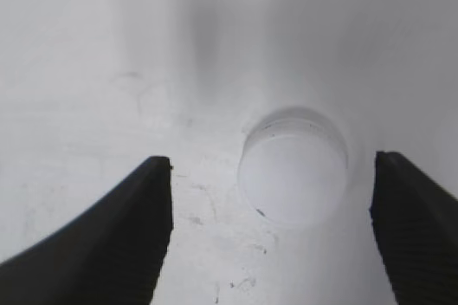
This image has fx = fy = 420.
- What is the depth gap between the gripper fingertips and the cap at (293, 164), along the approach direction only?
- approximately 3.2 cm
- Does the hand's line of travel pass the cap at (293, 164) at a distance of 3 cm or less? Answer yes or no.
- yes
